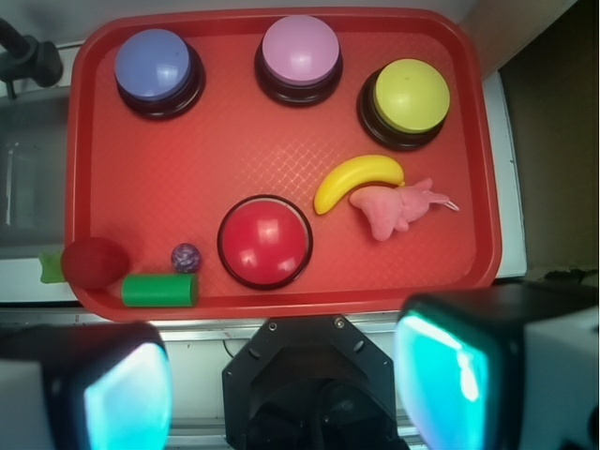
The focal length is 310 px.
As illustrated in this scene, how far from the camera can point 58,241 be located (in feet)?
0.948

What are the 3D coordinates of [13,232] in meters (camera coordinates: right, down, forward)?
(-0.271, 0.004, 0.288)

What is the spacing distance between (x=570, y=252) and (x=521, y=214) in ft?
0.211

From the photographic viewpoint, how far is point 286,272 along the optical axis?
0.269 m

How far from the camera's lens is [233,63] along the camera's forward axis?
0.306 meters

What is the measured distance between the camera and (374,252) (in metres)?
0.295

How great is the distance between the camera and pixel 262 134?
11.85 inches

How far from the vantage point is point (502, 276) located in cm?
30.3

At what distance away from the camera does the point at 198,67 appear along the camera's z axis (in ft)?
0.953

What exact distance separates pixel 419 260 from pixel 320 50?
21.7 centimetres

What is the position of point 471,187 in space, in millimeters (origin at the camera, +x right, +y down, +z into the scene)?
(185, -41, 300)

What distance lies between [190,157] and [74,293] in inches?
6.45

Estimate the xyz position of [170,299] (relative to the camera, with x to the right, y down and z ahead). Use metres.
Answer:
(-0.098, 0.060, 0.261)

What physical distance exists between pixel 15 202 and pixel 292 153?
0.282 metres

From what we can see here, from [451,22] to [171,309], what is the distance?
399 mm

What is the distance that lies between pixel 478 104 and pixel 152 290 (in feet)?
1.155

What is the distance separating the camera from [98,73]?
11.77 inches

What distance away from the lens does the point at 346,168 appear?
0.279 metres
